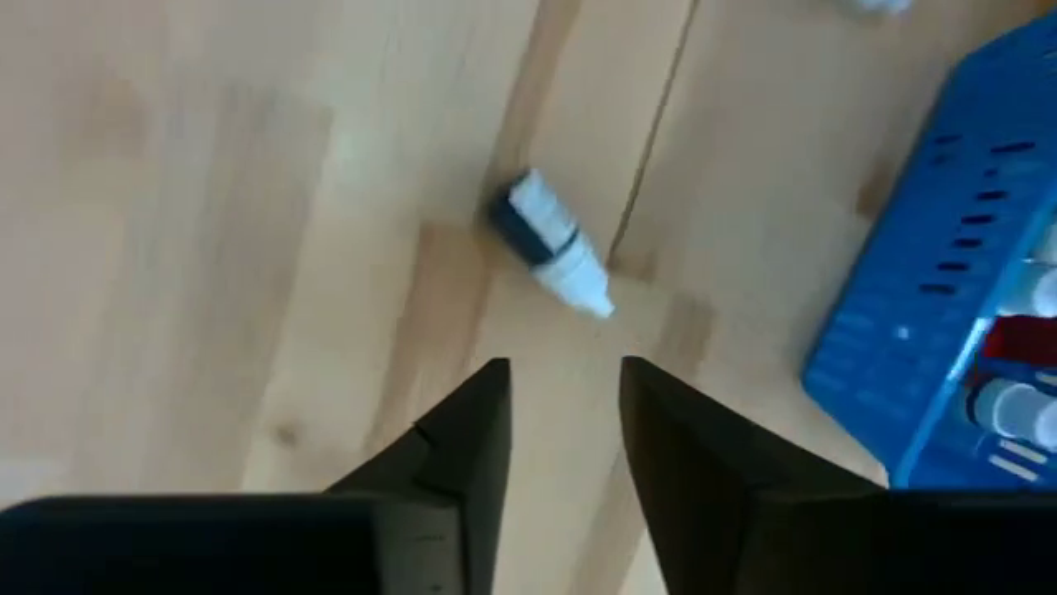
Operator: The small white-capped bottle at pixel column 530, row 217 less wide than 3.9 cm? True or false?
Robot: true
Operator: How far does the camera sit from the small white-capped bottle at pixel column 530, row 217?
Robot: 14.1 cm
